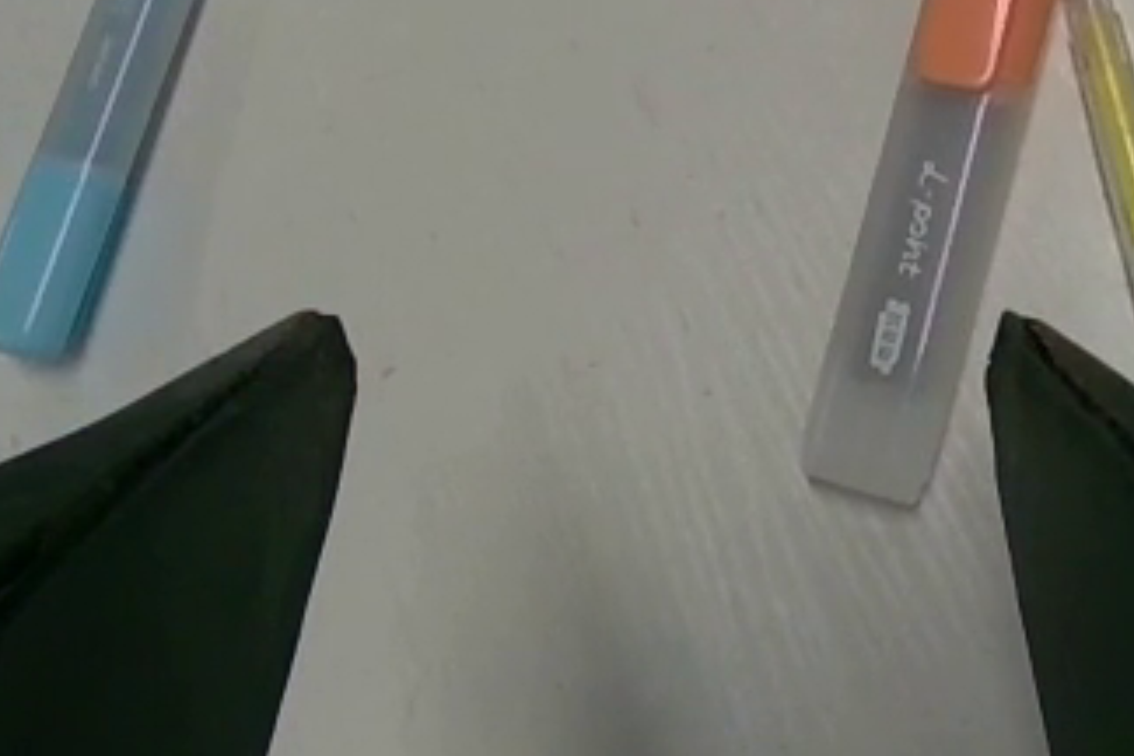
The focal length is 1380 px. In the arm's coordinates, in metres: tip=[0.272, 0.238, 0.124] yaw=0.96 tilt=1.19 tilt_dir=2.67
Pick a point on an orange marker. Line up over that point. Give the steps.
Orange marker: at (908, 316)
Spot straight below the gripper: (875, 441)
Gap right in the image ≈ 0.007 m
Gap up in the image ≈ 0.021 m
Image right, in the arm's axes = (cos(yaw), sin(yaw)) = (cos(0.96), sin(0.96)) = (0.574, 0.819)
Image up, in the arm's axes = (-sin(yaw), cos(yaw)) = (-0.819, 0.574)
Move = gap right * image right + gap up * image up = 0.007 * (0.574, 0.819) + 0.021 * (-0.819, 0.574) = (-0.013, 0.018) m
Target = tip + move = (0.272, 0.238) + (-0.013, 0.018) = (0.259, 0.256) m
Distance to move = sqrt((-0.013)^2 + 0.018^2) = 0.022 m
Lined up before moving (within 0.02 m)? 0.022 >= 0.02, so no
